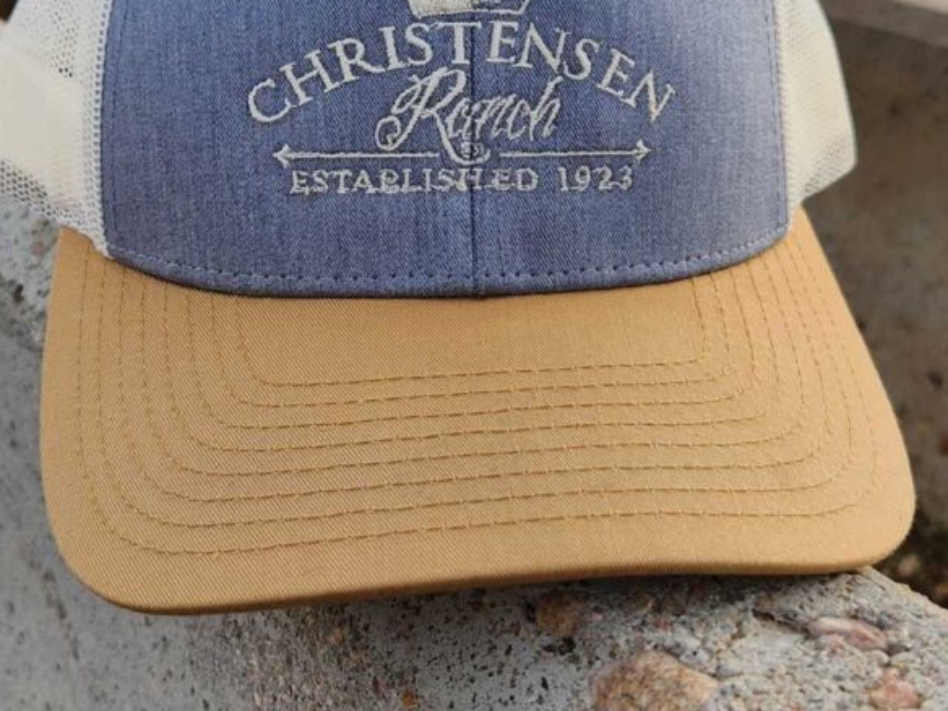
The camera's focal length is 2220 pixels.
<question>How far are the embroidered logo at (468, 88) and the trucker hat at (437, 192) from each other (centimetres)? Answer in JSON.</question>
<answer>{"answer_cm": 2.3}</answer>
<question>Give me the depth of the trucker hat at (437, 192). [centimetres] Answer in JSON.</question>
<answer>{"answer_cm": 47.9}</answer>
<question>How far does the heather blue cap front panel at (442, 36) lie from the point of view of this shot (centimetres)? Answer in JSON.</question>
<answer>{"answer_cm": 47.8}</answer>
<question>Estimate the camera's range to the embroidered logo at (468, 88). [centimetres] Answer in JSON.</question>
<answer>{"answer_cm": 47.9}</answer>
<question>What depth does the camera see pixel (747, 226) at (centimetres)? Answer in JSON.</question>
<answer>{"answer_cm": 50.3}</answer>
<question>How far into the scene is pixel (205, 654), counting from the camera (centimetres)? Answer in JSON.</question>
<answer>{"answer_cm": 50.2}</answer>
